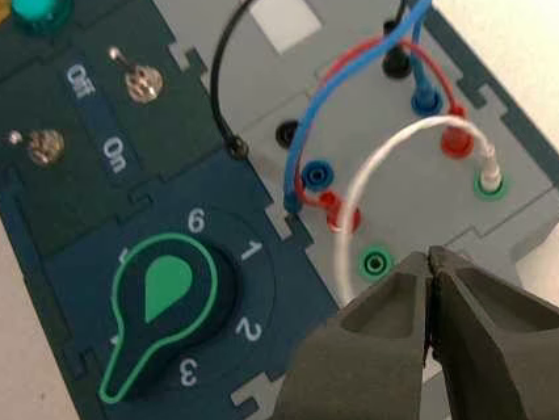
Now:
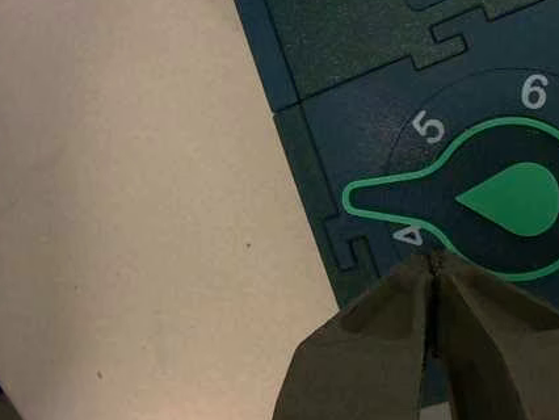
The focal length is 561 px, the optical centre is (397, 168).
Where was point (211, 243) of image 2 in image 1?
[11, 409]
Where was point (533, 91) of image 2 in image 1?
[195, 220]
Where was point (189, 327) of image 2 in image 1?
out of view
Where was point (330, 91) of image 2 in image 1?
[63, 250]
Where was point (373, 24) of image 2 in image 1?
[90, 200]
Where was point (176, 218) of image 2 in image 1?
out of view
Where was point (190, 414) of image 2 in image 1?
out of view
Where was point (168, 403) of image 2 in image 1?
out of view
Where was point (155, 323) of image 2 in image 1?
out of view
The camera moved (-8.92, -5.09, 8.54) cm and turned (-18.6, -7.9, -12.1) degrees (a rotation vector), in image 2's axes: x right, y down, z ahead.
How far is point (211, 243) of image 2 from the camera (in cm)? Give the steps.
Same point in image 1: (11, 409)
Lens distortion: too large to triangulate
Depth by eye ≈ 25.3 cm
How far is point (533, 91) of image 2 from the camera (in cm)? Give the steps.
Same point in image 1: (195, 220)
Lens distortion: small
Corrected for the turn = (195, 220) rotated by (18.6, 7.9, 12.1) degrees = (287, 2)
Parallax in x = 287 − 533 = -246 px
Pixels from centre = 287 − 397 = -110 px
Depth = (focal length × move right − pixels from centre × move ahead) ÷ parallax = (561 × (-8.92) − (-110) × 8.54) ÷ (-246) = (-5004.12 − (-939.4)) ÷ (-246) = -4064.72 ÷ (-246) = 16.5 cm
